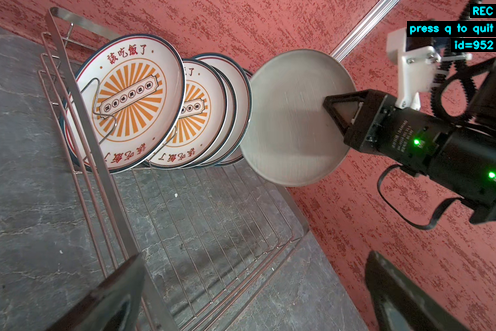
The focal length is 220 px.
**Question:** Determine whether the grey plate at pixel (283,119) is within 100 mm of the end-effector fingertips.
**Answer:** no

